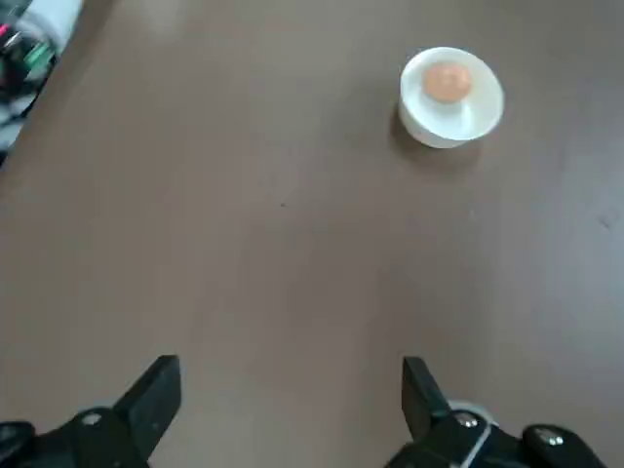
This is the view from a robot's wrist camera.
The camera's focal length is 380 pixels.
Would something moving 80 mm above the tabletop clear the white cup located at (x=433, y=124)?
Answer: yes
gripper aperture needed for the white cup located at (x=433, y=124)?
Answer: around 115 mm
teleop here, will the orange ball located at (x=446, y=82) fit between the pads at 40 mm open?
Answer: no
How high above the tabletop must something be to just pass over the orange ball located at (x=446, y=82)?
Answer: around 44 mm
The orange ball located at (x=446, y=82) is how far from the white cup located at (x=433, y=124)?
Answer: around 50 mm
